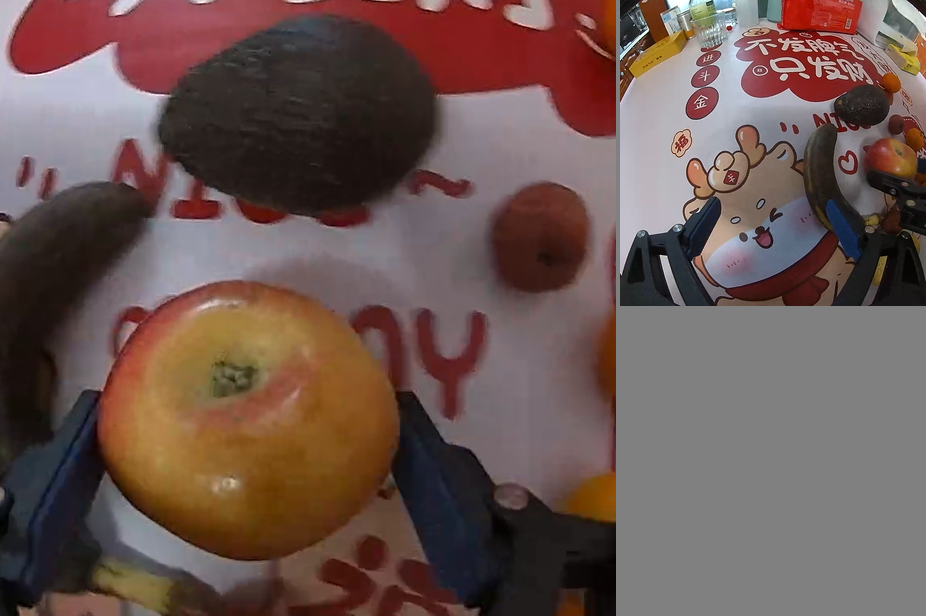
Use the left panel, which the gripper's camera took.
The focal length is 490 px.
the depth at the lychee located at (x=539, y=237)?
12.1 cm
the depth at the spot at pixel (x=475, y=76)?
16.1 cm
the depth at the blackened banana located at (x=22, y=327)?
12.9 cm
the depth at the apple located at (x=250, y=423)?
8.7 cm
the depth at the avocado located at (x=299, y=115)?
11.1 cm
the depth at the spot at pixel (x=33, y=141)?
16.8 cm
